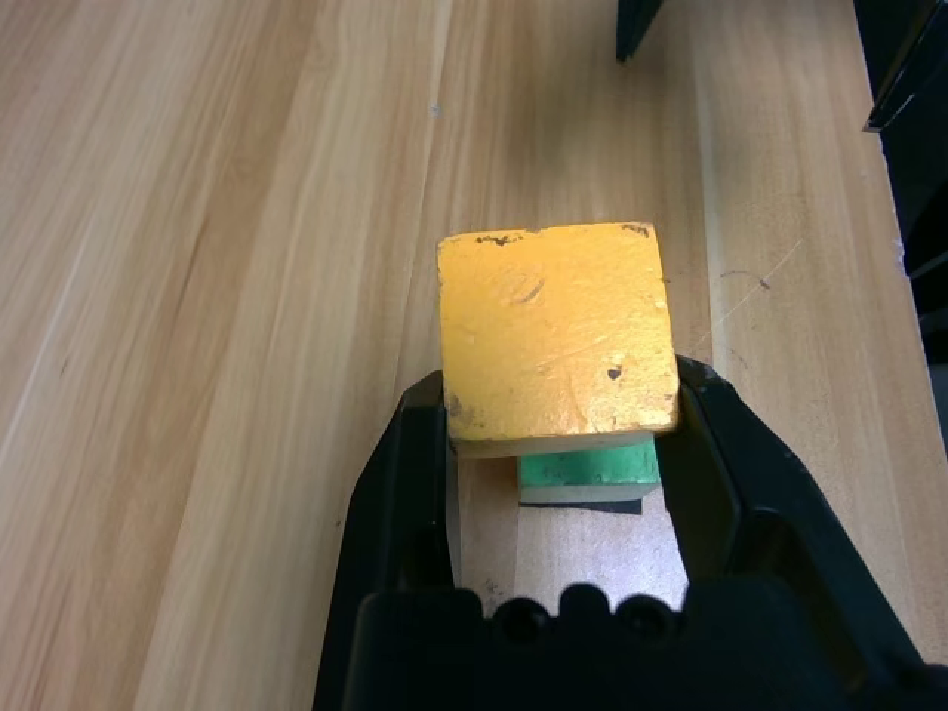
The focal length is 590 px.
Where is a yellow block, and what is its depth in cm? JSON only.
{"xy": [557, 351], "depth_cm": 11.7}
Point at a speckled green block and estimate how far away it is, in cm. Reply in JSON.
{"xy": [624, 473], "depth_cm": 16.0}
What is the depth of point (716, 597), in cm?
6.5
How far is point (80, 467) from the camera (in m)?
0.248
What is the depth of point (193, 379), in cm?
26.1
